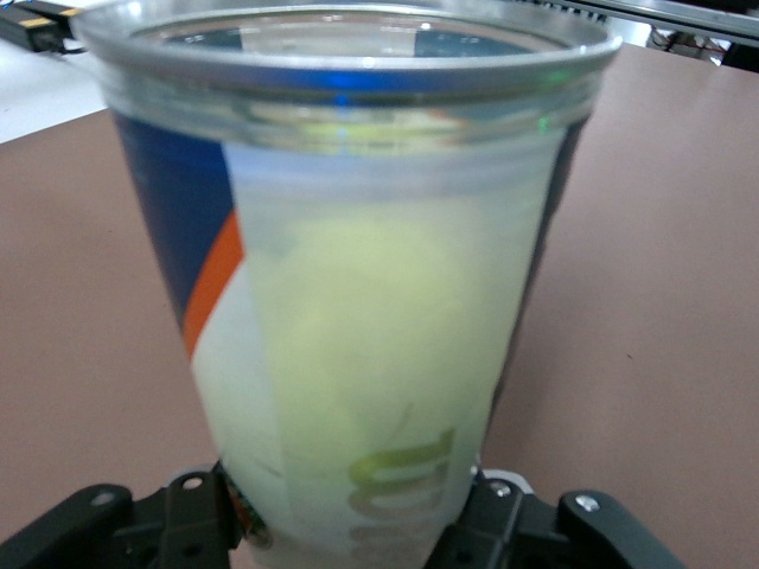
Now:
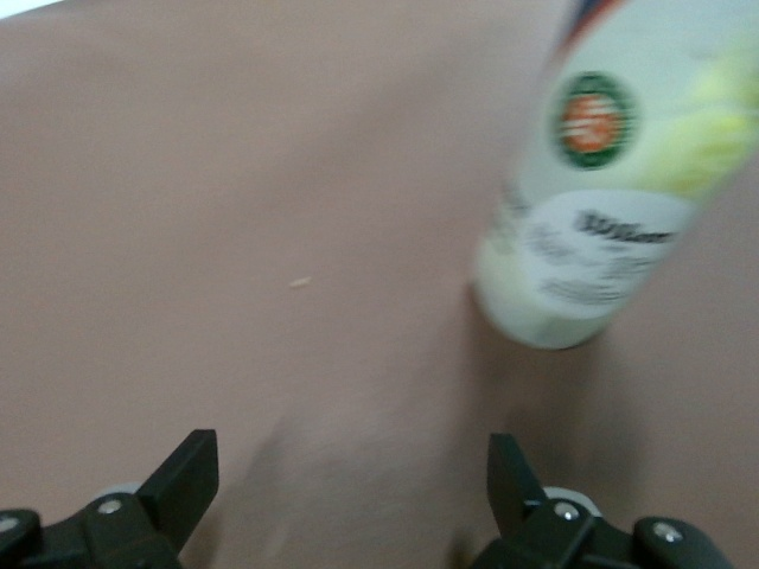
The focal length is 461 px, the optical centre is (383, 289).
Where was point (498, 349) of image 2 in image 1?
out of view
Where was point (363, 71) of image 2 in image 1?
hidden
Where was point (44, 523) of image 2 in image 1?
on the gripper
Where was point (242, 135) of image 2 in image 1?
[52, 353]
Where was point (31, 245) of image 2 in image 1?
out of view
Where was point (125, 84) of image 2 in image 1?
out of view
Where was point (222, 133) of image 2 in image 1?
[26, 352]
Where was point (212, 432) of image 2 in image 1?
on the gripper
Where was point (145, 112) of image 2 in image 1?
out of view
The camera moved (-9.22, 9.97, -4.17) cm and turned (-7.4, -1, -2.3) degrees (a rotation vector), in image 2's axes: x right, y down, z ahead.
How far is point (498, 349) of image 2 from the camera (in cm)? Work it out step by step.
Match in image 1: out of view, so can't triangulate
Estimated depth ≈ 22.4 cm
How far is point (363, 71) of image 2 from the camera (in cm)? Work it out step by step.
Match in image 1: hidden, so can't triangulate
Estimated depth ≈ 38.3 cm
